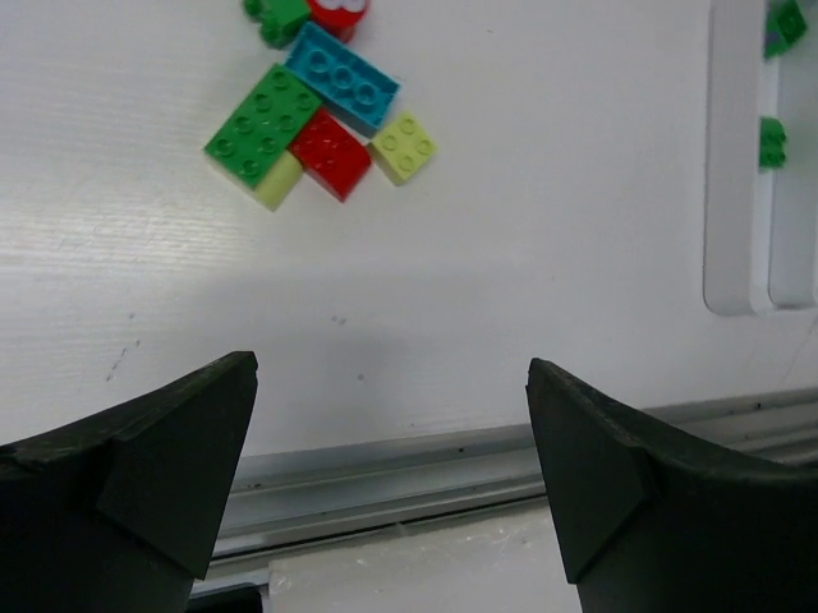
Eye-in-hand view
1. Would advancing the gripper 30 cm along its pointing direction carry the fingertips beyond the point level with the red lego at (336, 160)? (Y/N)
Y
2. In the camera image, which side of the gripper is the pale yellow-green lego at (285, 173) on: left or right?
left
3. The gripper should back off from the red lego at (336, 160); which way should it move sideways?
right
